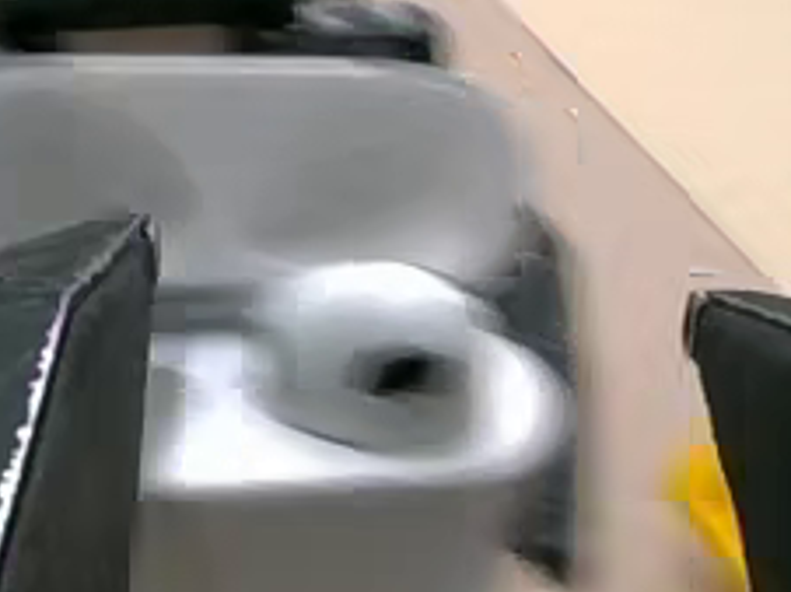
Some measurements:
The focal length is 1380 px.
**Any idea how wide the earbud seen at (365, 341) is?**
1.7 cm

**The earbud seen at (365, 341) — depth?**
10.7 cm

